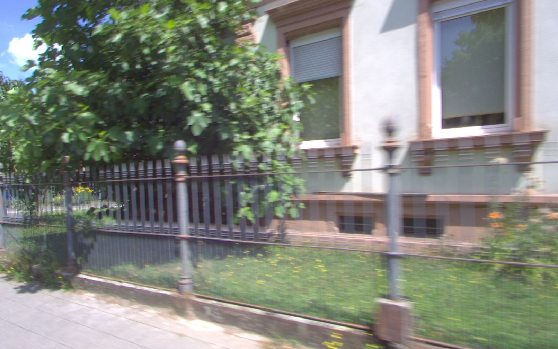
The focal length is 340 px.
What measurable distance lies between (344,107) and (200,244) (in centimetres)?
347

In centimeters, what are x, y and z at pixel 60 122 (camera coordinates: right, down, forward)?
(-233, -53, 351)

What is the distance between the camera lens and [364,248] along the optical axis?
5.63 meters

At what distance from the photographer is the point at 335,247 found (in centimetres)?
584

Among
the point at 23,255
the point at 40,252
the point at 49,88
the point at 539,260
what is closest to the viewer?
the point at 49,88

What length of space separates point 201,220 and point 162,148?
2.63m

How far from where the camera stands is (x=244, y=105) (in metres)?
5.22

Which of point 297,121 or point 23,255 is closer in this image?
point 23,255

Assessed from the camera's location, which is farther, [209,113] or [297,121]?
[297,121]

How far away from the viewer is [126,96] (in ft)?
12.9

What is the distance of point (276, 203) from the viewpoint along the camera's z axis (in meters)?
4.77

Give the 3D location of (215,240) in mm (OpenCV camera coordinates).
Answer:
(-1236, 1239, 6506)

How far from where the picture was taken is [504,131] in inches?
200

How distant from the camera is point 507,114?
506 centimetres

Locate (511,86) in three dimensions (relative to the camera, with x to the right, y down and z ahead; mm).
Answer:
(3236, -1176, 5030)

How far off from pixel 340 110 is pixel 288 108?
95 centimetres

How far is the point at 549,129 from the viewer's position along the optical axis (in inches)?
183

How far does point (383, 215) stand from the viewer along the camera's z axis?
221 inches

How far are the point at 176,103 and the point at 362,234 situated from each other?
3681 millimetres

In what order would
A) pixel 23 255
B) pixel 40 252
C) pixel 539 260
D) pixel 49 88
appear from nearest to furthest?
pixel 49 88
pixel 539 260
pixel 23 255
pixel 40 252

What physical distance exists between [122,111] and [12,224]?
3053 mm

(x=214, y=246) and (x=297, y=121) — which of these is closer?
(x=214, y=246)

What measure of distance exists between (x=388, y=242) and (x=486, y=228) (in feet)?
4.83
